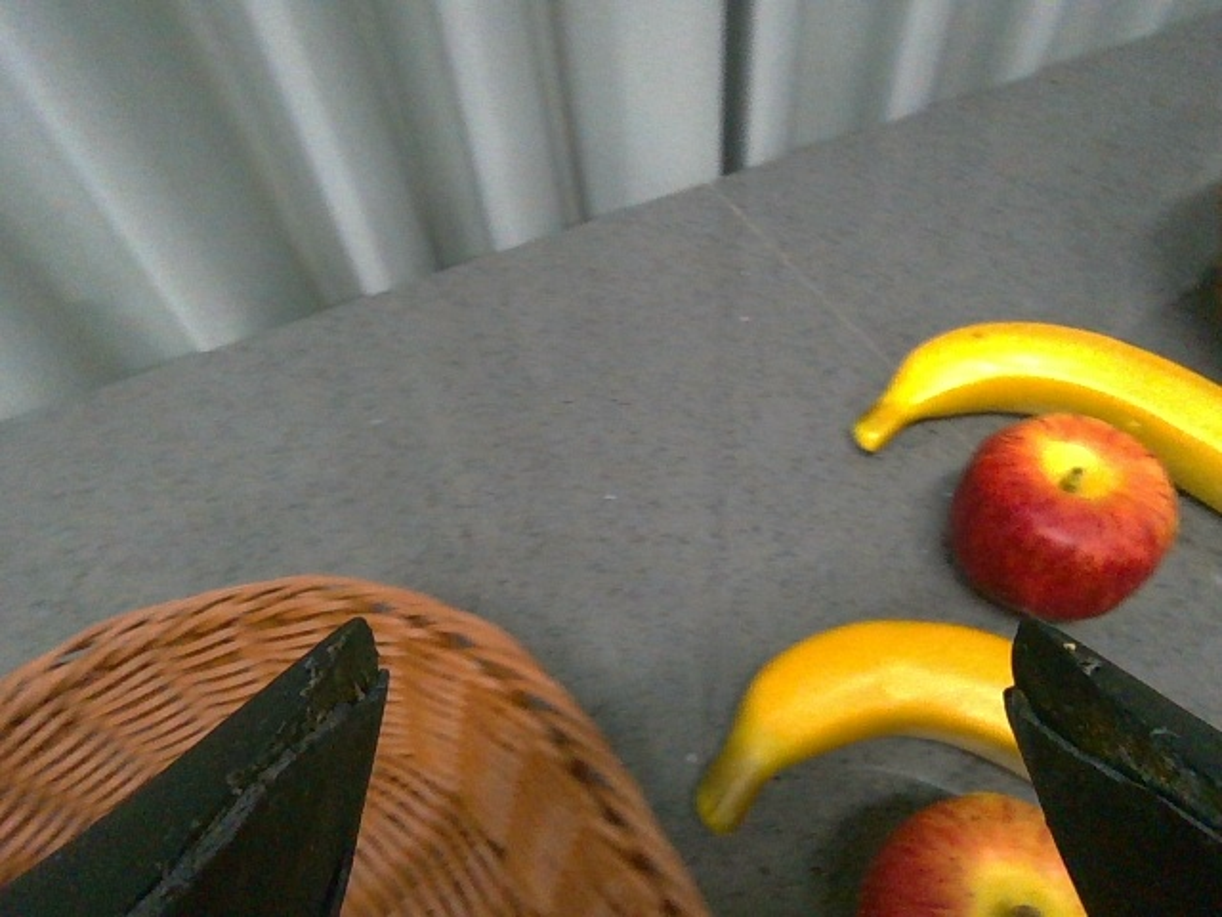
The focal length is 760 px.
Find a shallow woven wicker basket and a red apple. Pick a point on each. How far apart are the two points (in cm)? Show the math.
Shallow woven wicker basket: at (503, 810), depth ≈ 23.0 cm
Red apple: at (1062, 507), depth ≈ 24.5 cm
Offset across the image ≈ 20.1 cm
Depth offset = 24.5 - 23.0 = 1.5 cm
Distance = √(offset across the image² + depth offset²) = √(20.1² + 1.5²) = 20.2 cm
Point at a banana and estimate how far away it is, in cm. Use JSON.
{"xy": [1012, 367], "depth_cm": 32.7}
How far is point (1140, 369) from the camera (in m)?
0.312
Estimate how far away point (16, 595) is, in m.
0.333
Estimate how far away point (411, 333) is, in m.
0.426
